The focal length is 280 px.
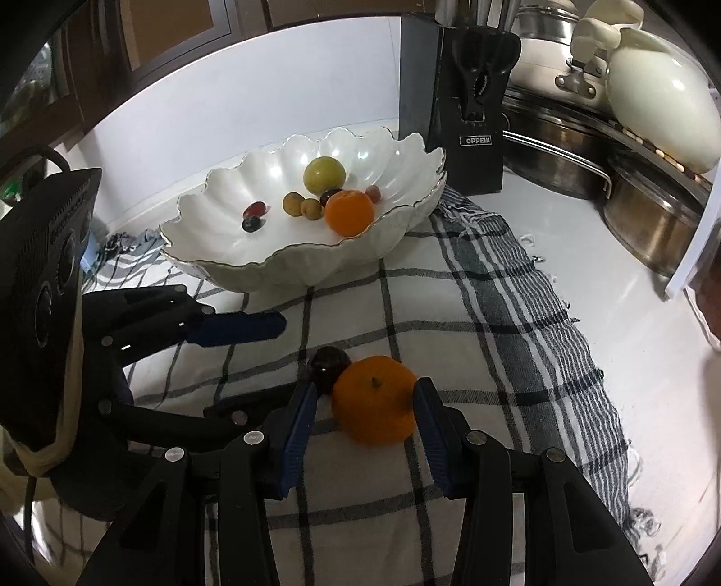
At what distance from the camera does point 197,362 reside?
7.41 inches

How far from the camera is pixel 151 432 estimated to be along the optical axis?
2.95 inches

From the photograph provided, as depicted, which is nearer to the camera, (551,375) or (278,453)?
(278,453)

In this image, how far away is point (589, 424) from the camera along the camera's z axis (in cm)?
11.5

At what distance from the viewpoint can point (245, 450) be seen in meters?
0.070

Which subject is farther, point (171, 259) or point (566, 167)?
point (566, 167)

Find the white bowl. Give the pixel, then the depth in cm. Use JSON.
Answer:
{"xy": [225, 253], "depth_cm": 25.8}

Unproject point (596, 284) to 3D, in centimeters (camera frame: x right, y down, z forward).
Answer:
(21.0, -2.3, 18.6)

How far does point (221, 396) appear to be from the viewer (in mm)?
167

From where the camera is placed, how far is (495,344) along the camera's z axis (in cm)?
16.7

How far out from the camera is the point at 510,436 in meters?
0.128

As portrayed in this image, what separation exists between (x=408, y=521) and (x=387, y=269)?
180mm

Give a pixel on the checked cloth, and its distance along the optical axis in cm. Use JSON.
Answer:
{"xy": [451, 316], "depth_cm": 18.6}

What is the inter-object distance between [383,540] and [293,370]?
0.118 m

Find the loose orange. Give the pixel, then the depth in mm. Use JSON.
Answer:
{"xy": [375, 399], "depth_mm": 122}

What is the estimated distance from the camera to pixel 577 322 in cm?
16.5

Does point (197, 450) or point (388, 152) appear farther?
point (388, 152)

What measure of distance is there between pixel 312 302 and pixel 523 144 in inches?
12.02

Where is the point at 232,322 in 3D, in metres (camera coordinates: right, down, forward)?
(-0.072, 0.006, 0.140)

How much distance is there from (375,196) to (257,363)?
20.2 centimetres
